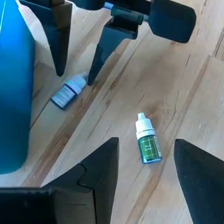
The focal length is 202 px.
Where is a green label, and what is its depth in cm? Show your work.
Pixel: (147, 141)
Opposite edges: (147, 136), (153, 162)
Size in the image = sqrt((153 - 147)^2 + (162 - 136)^2) = 27 px
Real size: about 2.3 cm
Distance from the camera = focal length * real size / size in the image = 202 * 2.3 / 27 = 17.2 cm
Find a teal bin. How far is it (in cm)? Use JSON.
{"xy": [13, 93], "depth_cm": 18.3}
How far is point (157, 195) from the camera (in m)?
0.184
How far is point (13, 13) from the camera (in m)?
0.196
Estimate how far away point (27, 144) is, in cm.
20.4
